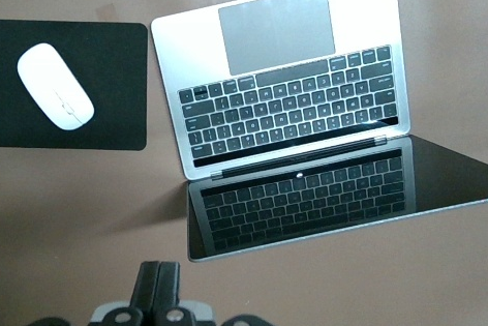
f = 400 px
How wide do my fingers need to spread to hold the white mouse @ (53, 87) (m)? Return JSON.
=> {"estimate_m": 0.055}
